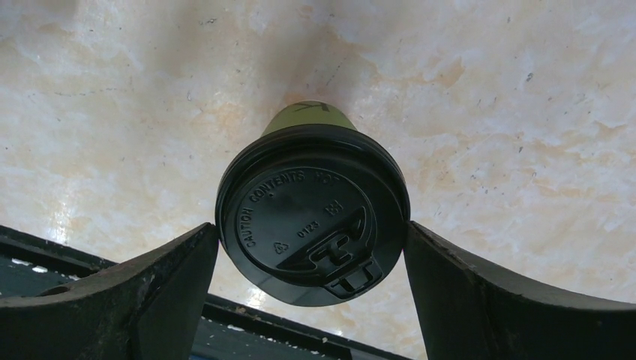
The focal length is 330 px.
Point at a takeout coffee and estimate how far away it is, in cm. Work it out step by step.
Position in the image: (311, 217)
Endpoints: (246, 147), (383, 278)
Size in pixels = √((383 − 246)² + (278 − 147)²) = 190 px
Physical size ≈ 8.3 cm
Distance = focal length × physical size ÷ size in pixels = 330 × 8.3 ÷ 190 = 14.4 cm
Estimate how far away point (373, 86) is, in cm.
22.9
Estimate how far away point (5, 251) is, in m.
0.285
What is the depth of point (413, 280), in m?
0.130
